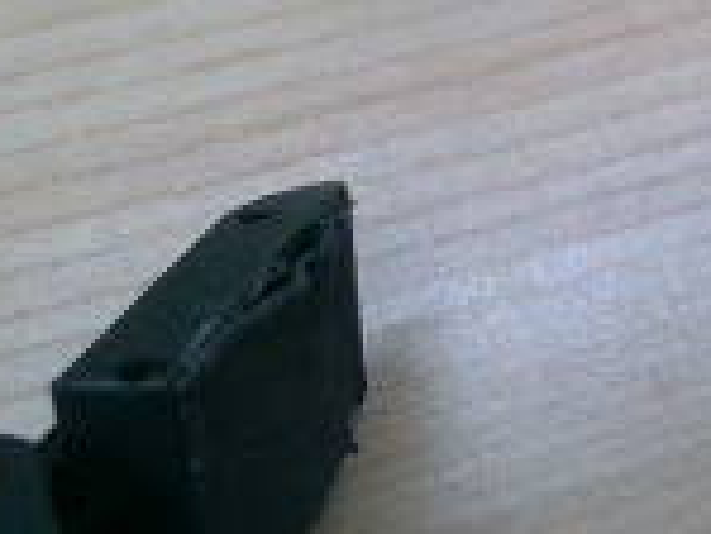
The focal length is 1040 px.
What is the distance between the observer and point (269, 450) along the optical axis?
78 mm

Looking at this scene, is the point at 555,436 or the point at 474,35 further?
the point at 474,35

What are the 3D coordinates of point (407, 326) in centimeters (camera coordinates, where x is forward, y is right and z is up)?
(11.0, 0.6, -0.6)

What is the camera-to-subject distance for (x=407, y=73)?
124mm

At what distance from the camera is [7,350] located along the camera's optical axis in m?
0.119

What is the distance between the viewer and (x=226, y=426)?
7.2cm

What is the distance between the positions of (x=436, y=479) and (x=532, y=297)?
0.021 m

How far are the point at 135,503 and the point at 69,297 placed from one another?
5.4 centimetres

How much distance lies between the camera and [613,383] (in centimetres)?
10.2

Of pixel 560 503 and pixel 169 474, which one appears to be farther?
pixel 560 503

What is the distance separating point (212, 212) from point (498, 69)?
3.6 cm

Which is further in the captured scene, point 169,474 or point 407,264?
point 407,264

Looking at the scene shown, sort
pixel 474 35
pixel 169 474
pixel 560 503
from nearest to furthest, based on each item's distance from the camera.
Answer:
pixel 169 474, pixel 560 503, pixel 474 35

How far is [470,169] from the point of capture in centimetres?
11.6

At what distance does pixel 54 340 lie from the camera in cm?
11.9

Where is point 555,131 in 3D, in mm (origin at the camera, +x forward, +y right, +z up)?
(116, 23, 16)

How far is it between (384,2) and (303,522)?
0.070m

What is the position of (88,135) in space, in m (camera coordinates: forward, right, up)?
(0.129, -0.030, 0.015)

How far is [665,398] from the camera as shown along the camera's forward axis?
100 millimetres

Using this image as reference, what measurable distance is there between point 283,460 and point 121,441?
1.5 centimetres

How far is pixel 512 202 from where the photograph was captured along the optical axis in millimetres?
113

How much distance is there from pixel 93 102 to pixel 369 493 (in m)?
0.059

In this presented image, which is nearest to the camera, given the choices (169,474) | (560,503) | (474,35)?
(169,474)
